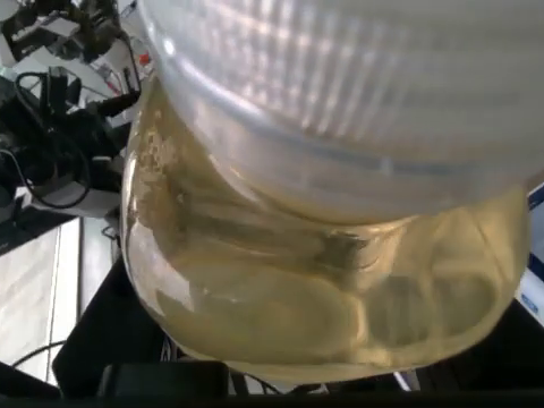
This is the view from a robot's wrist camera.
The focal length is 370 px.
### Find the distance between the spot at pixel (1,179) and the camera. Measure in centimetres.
50

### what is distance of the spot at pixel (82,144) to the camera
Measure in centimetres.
53

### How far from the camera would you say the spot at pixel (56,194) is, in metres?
0.52

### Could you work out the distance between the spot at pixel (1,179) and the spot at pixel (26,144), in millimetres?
67

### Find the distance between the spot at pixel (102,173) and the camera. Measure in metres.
0.55

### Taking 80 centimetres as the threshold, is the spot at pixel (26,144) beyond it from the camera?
No

